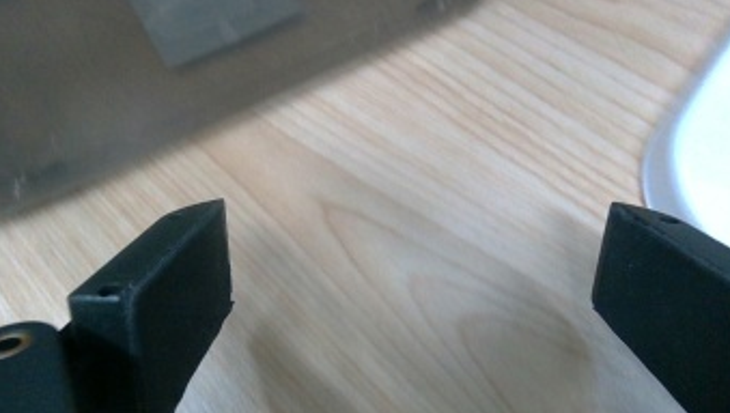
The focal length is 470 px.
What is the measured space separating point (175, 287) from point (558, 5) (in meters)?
0.160

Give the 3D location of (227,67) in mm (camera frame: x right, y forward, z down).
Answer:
(-46, 156, -46)

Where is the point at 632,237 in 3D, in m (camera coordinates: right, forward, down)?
(0.047, 0.081, 0.005)

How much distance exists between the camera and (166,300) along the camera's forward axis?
6.6 cm

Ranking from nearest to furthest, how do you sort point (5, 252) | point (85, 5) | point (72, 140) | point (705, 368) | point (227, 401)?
1. point (705, 368)
2. point (227, 401)
3. point (5, 252)
4. point (72, 140)
5. point (85, 5)

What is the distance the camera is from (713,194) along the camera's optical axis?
110mm

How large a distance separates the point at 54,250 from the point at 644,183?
158mm

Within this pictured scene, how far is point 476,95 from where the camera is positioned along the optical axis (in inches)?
5.69

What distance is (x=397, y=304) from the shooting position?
0.366ft

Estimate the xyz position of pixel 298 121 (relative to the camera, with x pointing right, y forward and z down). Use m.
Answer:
(-0.020, 0.142, -0.026)

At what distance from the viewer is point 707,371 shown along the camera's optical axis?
0.067m

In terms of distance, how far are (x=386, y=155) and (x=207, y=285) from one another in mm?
70

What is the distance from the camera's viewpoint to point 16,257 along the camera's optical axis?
0.401 feet

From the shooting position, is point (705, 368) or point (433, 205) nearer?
point (705, 368)

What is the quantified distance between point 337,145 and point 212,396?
7.4cm

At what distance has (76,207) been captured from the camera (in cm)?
13.0

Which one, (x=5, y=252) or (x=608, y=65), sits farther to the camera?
(x=608, y=65)

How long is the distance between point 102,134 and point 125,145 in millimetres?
10

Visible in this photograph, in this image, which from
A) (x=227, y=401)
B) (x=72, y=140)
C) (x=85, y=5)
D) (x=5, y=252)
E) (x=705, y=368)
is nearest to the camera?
(x=705, y=368)

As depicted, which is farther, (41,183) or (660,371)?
(41,183)

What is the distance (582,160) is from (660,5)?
0.079m

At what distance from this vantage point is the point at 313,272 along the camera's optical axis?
0.117 meters

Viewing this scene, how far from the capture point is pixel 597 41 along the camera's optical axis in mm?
155
